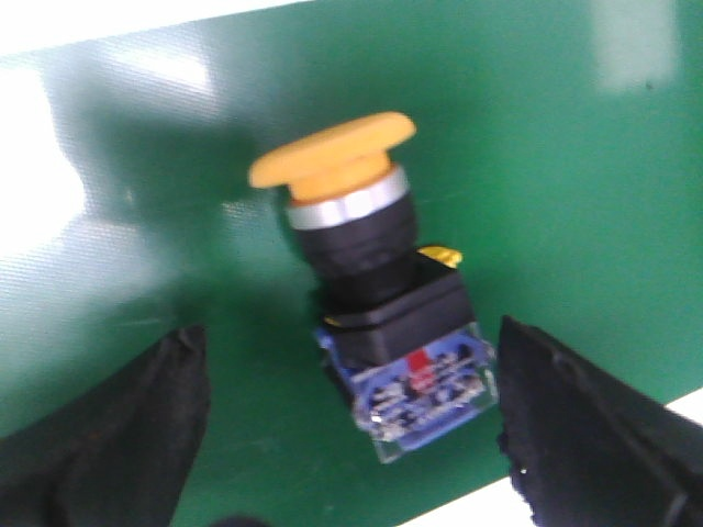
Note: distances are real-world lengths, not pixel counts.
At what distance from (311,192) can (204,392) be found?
0.163 feet

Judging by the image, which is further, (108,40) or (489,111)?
(489,111)

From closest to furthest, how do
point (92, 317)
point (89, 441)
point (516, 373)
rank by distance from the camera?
point (89, 441) < point (516, 373) < point (92, 317)

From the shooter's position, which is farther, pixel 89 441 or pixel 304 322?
pixel 304 322

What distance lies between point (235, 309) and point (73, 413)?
0.206 ft

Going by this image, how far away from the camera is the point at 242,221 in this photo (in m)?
0.139

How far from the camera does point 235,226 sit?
0.455 ft

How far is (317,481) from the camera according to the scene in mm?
155

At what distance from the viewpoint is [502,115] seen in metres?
0.152

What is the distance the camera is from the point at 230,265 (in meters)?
0.140

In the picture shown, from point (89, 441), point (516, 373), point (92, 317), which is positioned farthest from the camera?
point (92, 317)

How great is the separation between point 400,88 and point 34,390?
0.387 feet

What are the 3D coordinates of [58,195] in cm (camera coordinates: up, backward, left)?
(1.0, -12.7, 6.9)

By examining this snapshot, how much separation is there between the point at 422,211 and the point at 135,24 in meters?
0.086

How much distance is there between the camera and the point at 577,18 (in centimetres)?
15.5

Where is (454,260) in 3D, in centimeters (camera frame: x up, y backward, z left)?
(-0.6, -14.8, -2.8)

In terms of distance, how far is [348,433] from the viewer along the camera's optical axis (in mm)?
156

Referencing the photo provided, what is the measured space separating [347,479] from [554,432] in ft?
0.263

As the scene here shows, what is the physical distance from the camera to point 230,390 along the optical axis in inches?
5.66

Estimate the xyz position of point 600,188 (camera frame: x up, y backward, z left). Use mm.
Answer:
(15, -164, -75)

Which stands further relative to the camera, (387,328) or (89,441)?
(387,328)

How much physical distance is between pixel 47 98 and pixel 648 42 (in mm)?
165

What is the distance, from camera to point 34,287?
128 millimetres
